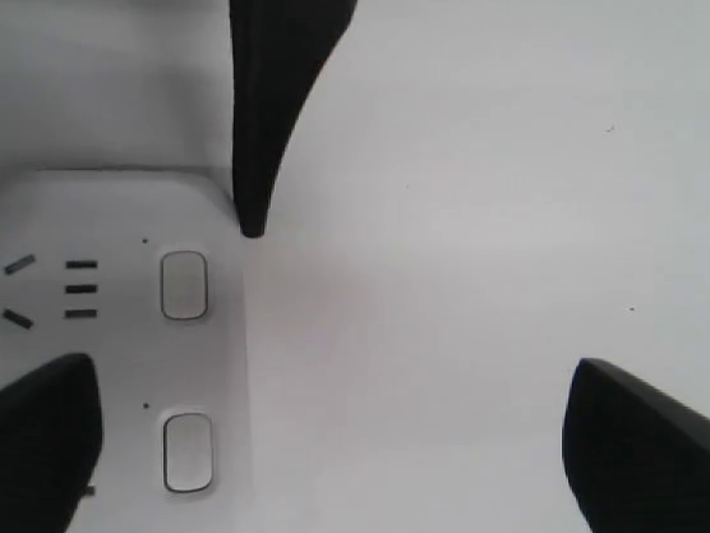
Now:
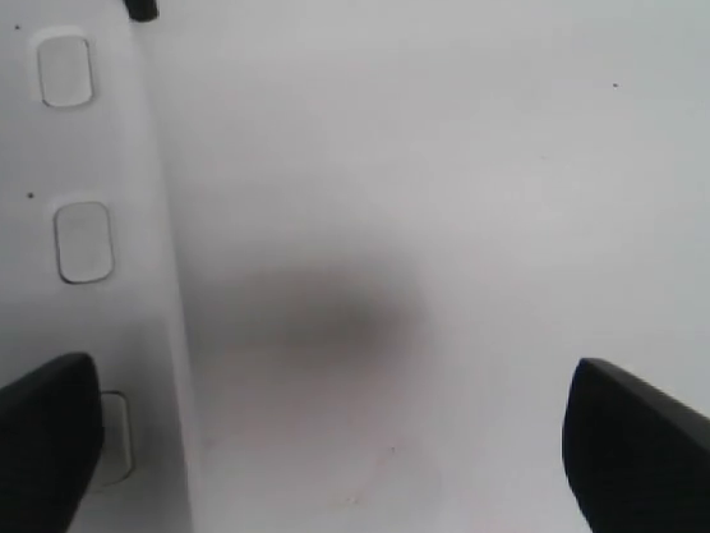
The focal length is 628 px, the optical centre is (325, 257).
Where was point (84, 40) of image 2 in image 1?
[203, 256]
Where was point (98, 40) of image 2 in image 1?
[215, 257]
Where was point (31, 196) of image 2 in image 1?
[146, 406]
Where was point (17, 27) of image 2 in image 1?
[145, 240]
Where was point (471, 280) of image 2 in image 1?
[502, 482]
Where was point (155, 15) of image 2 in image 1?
[261, 234]
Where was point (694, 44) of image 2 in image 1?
[698, 279]
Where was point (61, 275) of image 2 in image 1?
[167, 484]
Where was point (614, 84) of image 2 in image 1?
[631, 309]
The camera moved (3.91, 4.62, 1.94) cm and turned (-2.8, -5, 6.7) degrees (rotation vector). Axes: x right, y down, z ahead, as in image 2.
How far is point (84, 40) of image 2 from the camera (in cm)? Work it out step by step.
Same point in image 1: (203, 256)
Lens distortion: small
Without the rotation = (203, 256) rotated by (2.8, 5, -6.7) degrees = (258, 236)
Disparity in y = 236 - 40 = 196 px
Pixels from centre = 236 - 257 = -21 px
Depth = (focal length * move down - pixels from centre * move ahead) / disparity = (628 * 4.62 - (-21) * 1.94) / 196 = (2901.36 - (-40.74)) / 196 = 2942.1 / 196 = 15.0 cm
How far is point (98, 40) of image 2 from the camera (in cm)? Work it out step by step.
Same point in image 1: (215, 257)
Lens distortion: small
Without the rotation = (215, 257) rotated by (2.8, 5, -6.7) degrees = (270, 236)
Disparity in y = 236 - 40 = 196 px
Pixels from centre = 236 - 257 = -21 px
Depth = (focal length * move down - pixels from centre * move ahead) / disparity = (628 * 4.62 - (-21) * 1.94) / 196 = (2901.36 - (-40.74)) / 196 = 2942.1 / 196 = 15.0 cm
